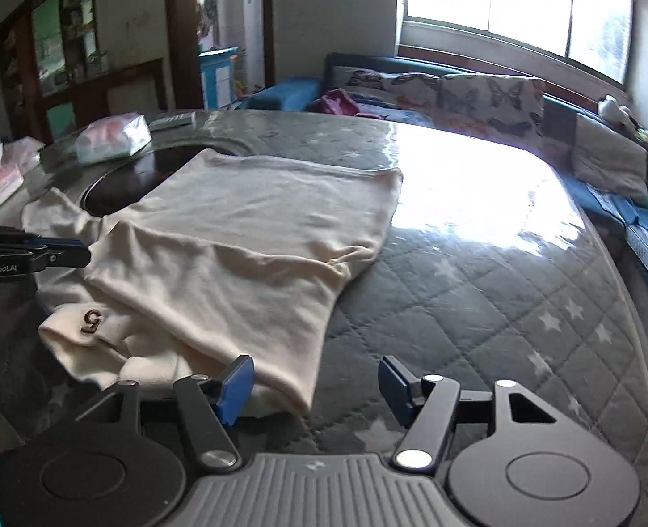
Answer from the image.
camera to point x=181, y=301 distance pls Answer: It's about 223 millimetres away.
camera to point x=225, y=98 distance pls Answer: It's about 3174 millimetres away.
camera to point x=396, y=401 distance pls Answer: It's about 106 millimetres away.
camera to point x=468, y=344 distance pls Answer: It's about 213 millimetres away.
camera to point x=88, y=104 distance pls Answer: It's about 2139 millimetres away.
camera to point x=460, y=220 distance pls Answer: It's about 337 millimetres away.
